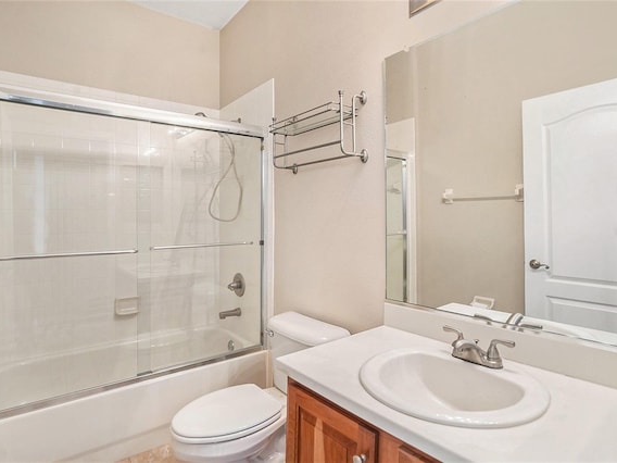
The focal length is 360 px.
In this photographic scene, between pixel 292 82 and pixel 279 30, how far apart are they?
0.36m

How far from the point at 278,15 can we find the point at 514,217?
1.80 m

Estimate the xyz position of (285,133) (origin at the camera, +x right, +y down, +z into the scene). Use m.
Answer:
(-0.14, -0.58, 2.10)

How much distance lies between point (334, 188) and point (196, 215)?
1019 mm

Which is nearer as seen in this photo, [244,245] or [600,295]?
[600,295]

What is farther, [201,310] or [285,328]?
[201,310]

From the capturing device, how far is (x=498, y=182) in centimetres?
117

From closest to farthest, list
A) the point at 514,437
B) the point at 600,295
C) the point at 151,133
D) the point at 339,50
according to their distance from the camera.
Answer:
the point at 514,437 → the point at 600,295 → the point at 339,50 → the point at 151,133

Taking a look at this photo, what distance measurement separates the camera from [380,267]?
1.53 m

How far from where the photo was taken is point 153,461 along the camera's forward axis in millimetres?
1798

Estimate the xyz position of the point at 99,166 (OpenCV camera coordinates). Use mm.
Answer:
(-1228, -379, 2090)

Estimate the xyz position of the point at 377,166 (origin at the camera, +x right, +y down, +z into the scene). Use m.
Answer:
(0.30, -0.28, 1.54)

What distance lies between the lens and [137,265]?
2.13 meters

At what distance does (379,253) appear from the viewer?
5.05 feet

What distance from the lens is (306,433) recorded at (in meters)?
1.04

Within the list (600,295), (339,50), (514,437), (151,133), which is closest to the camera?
(514,437)

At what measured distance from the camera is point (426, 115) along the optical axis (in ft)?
4.46

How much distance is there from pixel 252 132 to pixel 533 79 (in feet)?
5.26

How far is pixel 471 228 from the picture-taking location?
4.11 feet

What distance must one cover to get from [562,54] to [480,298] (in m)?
0.77

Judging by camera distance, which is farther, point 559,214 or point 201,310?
point 201,310

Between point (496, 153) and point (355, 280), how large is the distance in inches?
31.0

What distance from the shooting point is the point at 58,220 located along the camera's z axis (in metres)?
1.99
